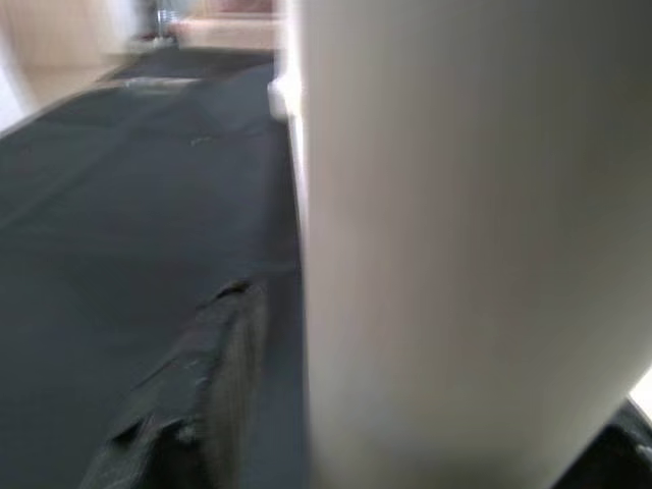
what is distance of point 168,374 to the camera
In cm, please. ~6.6 centimetres
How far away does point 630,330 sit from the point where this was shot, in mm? ~52 millimetres
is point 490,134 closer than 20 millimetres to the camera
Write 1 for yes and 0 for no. 0
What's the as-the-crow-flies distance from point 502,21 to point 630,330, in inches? ~1.6 inches
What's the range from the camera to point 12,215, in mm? ~373 millimetres
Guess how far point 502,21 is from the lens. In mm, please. ~36 millimetres
